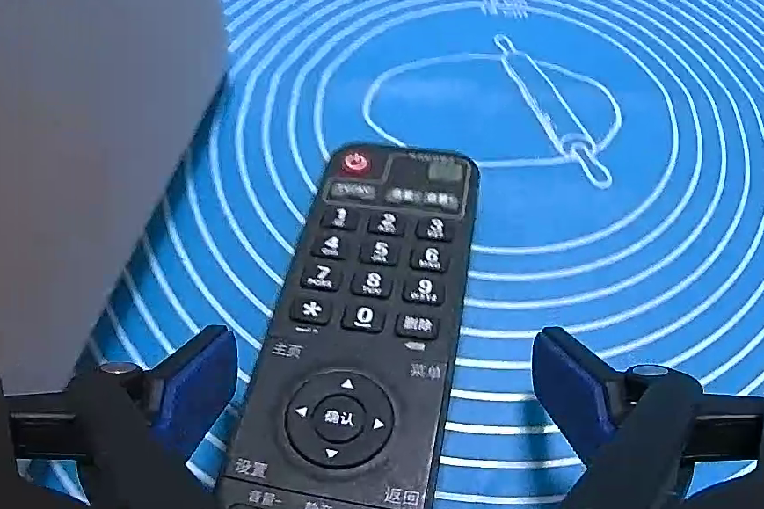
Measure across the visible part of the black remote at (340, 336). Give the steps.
Real span ≈ 4.7 cm
Opposite edges: (269, 325), (454, 355)
Span in the image = sqrt((454 - 269)^2 + (355 - 325)^2) = 187 px
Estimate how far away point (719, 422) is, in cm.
8.4
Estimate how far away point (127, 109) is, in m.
0.173
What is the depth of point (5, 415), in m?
0.075
